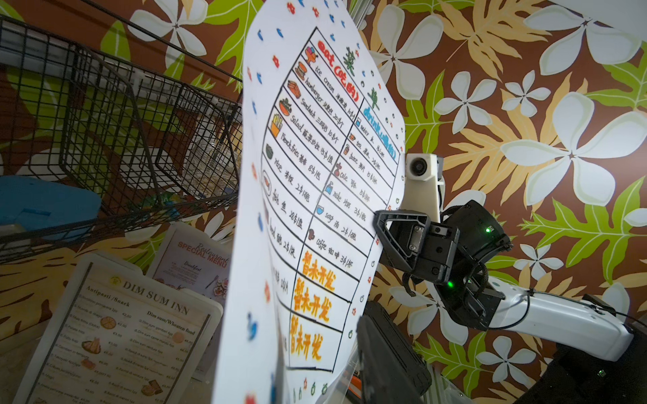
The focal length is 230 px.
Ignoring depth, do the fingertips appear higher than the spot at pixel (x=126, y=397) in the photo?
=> Yes.
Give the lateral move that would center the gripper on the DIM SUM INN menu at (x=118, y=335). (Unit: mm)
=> 241 mm to the left.
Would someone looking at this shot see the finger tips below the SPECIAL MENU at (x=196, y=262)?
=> Yes.
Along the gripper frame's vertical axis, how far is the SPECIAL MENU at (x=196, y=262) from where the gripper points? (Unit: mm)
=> 167 mm down.
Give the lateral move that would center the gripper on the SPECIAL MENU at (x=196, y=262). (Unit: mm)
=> 207 mm to the left.
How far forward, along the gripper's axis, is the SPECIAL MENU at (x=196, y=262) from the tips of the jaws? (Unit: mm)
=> 227 mm.
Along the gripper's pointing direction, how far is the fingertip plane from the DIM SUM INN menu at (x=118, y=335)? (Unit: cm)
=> 10.9 cm.
